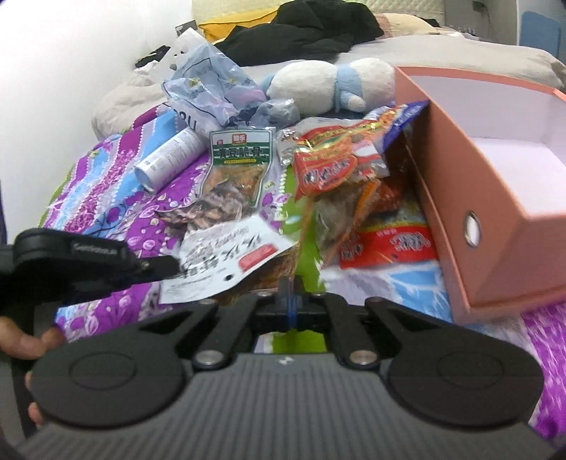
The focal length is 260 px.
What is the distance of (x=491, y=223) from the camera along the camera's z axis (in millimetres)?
121

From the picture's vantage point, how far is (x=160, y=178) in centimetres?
38.4

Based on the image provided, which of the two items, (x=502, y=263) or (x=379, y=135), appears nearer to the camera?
(x=502, y=263)

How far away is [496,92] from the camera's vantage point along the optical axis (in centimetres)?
28.0

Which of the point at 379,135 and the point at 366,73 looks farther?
the point at 366,73

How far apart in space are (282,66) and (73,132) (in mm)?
1128

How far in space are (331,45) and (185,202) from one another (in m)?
0.63

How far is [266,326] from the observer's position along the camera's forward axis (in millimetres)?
90

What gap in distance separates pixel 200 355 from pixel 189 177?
1.261ft

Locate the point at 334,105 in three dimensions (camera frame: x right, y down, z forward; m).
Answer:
(0.082, -0.198, 0.425)

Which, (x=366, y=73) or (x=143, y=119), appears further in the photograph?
(x=143, y=119)

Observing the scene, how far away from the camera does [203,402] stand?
41mm

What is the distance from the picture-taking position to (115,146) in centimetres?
56.0

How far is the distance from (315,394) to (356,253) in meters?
0.21

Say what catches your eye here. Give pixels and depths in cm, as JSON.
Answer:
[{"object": "crumpled plastic bag", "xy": [209, 88], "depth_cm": 45.1}, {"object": "green-labelled packet", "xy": [240, 166], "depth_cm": 38.2}, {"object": "pink box", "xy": [495, 197], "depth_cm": 11.4}]

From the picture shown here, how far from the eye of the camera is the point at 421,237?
0.24 m

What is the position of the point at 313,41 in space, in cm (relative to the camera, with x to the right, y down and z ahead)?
(7.9, -53.8, 66.4)

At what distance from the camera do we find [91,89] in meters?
1.05
